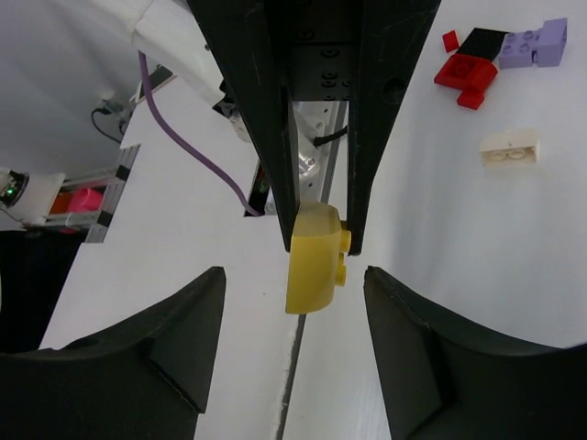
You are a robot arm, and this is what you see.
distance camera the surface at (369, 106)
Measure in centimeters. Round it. Approx. 13 centimeters.
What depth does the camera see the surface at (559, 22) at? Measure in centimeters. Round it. Approx. 35 centimeters.
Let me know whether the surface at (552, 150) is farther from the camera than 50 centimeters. No.
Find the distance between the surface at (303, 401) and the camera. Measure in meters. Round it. Approx. 0.38 meters.
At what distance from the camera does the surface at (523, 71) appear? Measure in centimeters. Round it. Approx. 39 centimeters.
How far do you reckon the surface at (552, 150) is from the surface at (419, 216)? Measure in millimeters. Approx. 137 millimeters.
